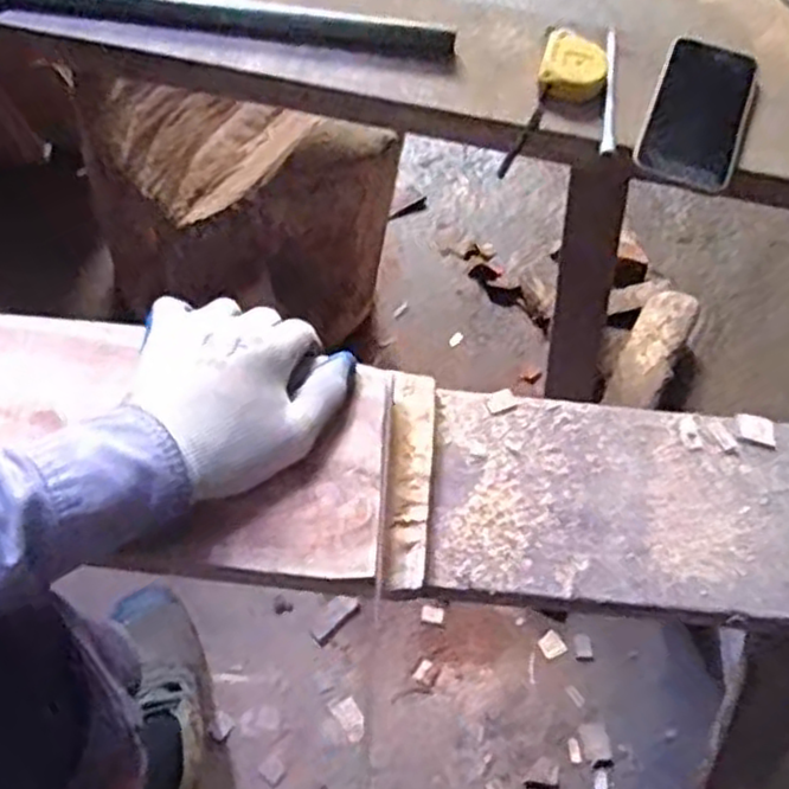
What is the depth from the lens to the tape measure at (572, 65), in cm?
68.8
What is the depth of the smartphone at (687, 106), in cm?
67.6
